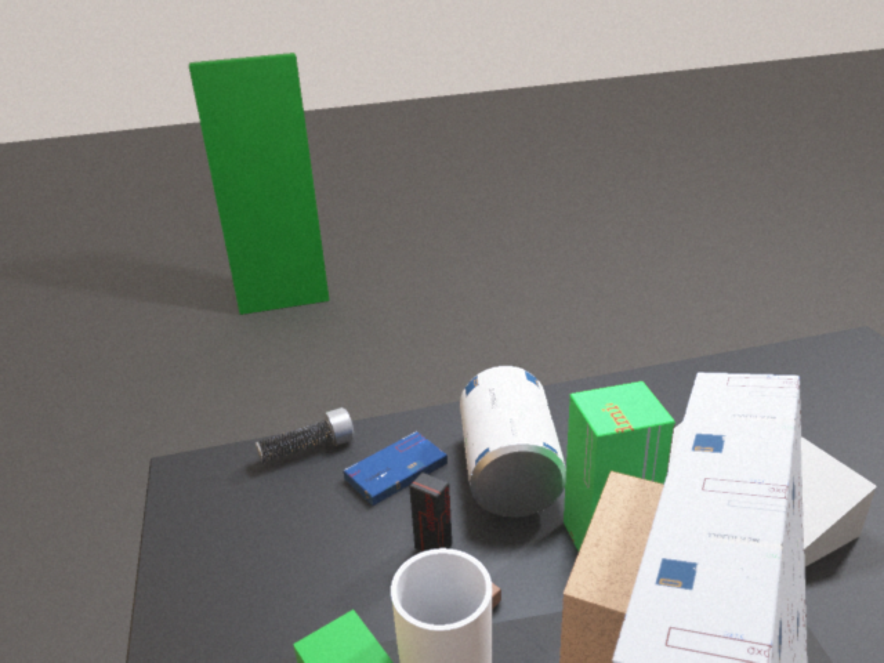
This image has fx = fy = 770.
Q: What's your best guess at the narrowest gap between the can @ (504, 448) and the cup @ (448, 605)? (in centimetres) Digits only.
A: 11.2
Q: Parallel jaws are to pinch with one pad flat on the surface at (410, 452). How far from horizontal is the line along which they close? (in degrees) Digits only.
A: 90
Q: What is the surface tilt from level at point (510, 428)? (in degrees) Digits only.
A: 6
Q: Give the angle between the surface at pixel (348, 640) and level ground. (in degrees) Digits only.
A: 0
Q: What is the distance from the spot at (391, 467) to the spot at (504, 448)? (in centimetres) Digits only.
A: 12.1
